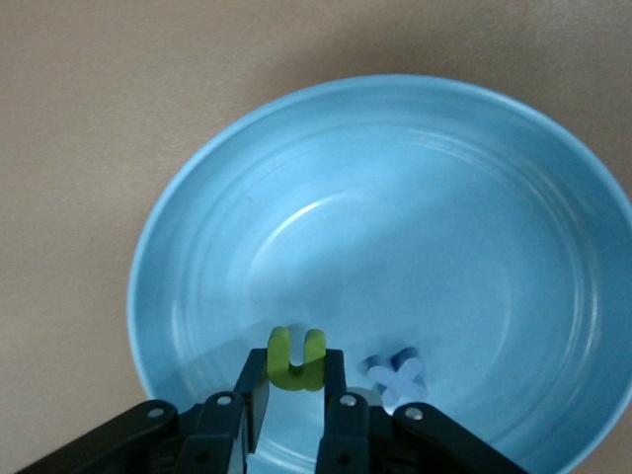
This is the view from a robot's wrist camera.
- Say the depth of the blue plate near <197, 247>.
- 0.159 m
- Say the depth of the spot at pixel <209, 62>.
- 0.146 m
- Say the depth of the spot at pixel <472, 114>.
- 0.125 m
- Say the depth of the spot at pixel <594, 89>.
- 0.141 m
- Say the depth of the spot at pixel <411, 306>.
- 0.168 m
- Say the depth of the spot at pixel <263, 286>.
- 0.169 m
